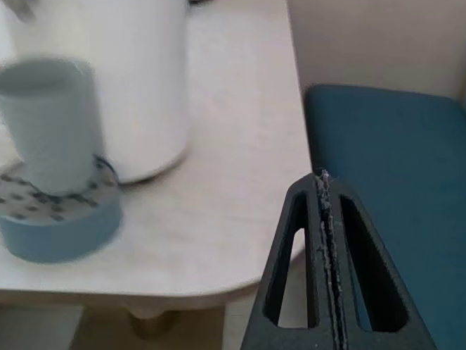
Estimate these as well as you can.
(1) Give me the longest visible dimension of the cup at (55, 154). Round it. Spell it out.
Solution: Thirteen centimetres
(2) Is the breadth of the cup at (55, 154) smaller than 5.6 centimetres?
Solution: Nope
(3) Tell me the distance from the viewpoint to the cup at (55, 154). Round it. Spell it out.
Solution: Forty-one centimetres
